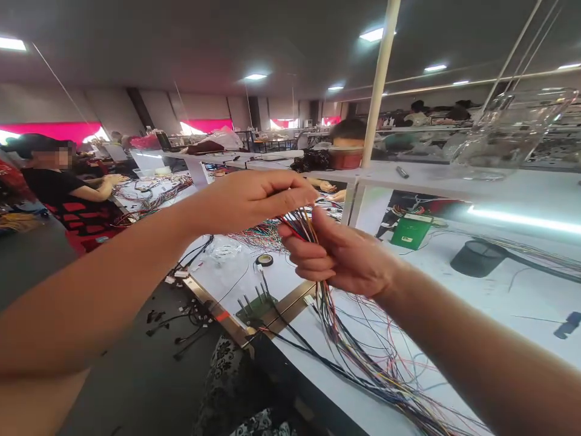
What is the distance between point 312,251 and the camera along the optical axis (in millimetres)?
178

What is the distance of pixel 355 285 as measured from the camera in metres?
0.191

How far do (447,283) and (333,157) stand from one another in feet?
1.852

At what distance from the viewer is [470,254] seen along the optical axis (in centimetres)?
57.6

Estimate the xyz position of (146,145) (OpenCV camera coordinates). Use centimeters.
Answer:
(-108.9, -73.2, 134.8)

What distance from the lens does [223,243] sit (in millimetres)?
644

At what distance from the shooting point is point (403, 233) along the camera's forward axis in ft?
2.216

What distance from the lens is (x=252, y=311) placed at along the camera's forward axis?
0.455 meters

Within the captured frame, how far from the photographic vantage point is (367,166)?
0.497 m

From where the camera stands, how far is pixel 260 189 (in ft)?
0.500

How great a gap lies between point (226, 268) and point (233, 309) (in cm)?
13.9

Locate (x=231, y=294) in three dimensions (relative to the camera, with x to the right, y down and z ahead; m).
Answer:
(-0.158, 0.269, 0.498)

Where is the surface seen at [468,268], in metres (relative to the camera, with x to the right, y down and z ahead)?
(0.497, 0.188, 0.587)

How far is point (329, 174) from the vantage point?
465 millimetres
